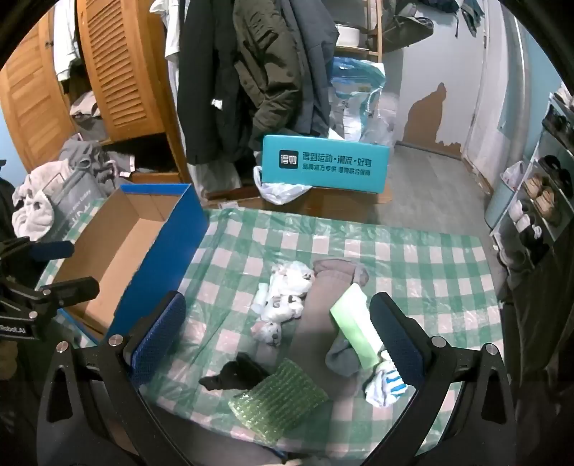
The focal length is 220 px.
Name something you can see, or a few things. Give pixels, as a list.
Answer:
- louvred wooden wardrobe (118, 68)

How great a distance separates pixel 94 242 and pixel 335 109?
67.3 cm

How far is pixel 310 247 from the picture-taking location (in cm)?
39.9

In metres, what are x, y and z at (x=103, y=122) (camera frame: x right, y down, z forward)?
(-0.905, -0.572, 0.776)

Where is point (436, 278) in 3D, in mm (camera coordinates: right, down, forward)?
(293, 87, 328)

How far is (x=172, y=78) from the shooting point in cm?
56.1

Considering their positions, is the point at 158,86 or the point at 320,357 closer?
the point at 320,357

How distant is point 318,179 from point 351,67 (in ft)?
1.086

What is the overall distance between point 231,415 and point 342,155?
1.946 ft

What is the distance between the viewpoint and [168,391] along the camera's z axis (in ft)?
0.738

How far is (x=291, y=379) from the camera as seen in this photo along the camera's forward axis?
0.231m

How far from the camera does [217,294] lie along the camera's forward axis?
33.9 centimetres

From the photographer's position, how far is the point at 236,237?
41.2cm

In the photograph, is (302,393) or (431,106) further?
(431,106)

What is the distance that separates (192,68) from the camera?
0.483 metres

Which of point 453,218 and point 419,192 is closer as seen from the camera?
point 453,218

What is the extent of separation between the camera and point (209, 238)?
0.422 m

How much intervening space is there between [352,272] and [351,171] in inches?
13.52
